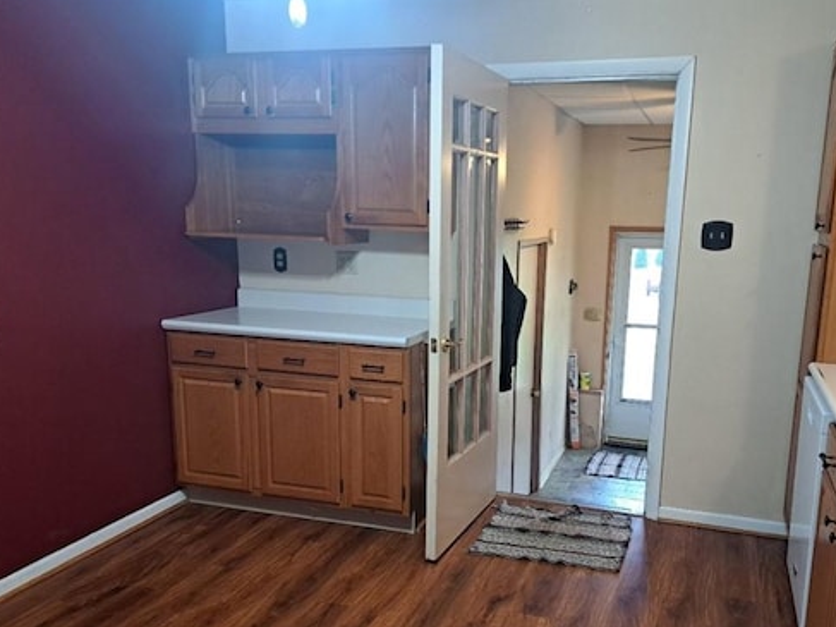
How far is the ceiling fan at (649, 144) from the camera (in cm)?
688.3
